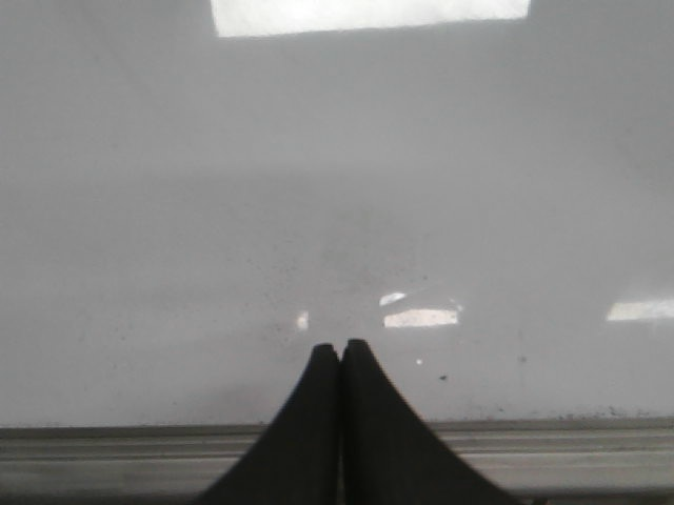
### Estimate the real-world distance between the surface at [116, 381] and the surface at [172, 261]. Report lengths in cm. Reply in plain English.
Roughly 3.9cm.

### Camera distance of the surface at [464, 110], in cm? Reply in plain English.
About 16.0cm.

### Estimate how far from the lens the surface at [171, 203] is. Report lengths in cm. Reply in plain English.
The surface at [171, 203] sits about 15.9cm away.

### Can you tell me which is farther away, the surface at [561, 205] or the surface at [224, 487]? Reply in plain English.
The farther one is the surface at [561, 205].

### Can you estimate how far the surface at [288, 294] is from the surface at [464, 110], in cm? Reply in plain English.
It comes to 7.9cm.

